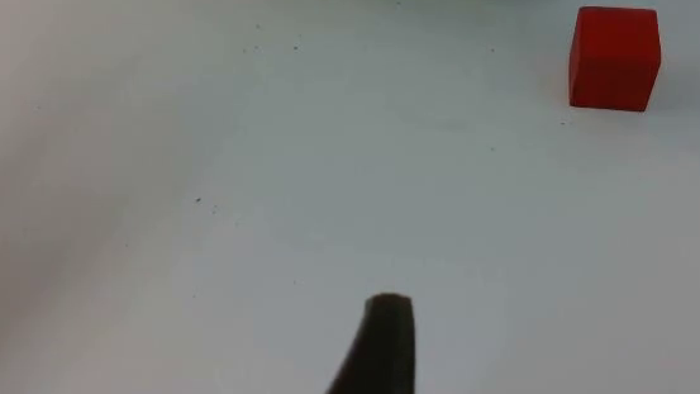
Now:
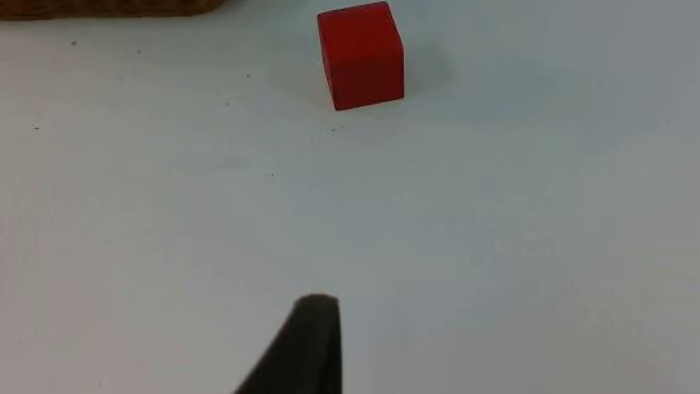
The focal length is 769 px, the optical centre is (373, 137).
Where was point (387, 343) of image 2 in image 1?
[566, 341]
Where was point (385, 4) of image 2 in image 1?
[654, 13]
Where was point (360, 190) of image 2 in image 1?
[575, 188]
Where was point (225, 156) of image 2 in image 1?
[453, 119]
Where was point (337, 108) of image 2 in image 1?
[572, 103]
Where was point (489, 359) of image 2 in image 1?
[667, 391]
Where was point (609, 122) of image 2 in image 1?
out of view
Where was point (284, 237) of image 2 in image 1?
[489, 209]
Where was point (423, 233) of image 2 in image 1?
[630, 248]
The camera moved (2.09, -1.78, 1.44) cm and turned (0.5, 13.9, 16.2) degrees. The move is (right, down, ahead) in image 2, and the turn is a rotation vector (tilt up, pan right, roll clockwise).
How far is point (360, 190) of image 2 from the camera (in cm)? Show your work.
Same point in image 1: (575, 188)
Lens distortion: small
Corrected for the turn = (575, 188) rotated by (-0.5, -13.9, -16.2) degrees = (393, 162)
Disparity in x = 393 - 360 = 33 px
Pixels from centre = 393 - 373 = 20 px
Depth = (focal length · move right - pixels from centre · move ahead) / disparity = (769 · 2.09 - 20 · 1.44) / 33 = (1607.21 - 28.8) / 33 = 1578.41 / 33 = 47.8 cm
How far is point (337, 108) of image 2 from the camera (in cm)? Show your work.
Same point in image 1: (572, 103)
Lens distortion: small
Corrected for the turn = (572, 103) rotated by (-0.5, -13.9, -16.2) degrees = (368, 84)
Disparity in x = 368 - 337 = 31 px
Pixels from centre = 368 - 373 = -5 px
Depth = (focal length · move right - pixels from centre · move ahead) / disparity = (769 · 2.09 - (-5) · 1.44) / 31 = (1607.21 - (-7.2)) / 31 = 1614.41 / 31 = 52.1 cm
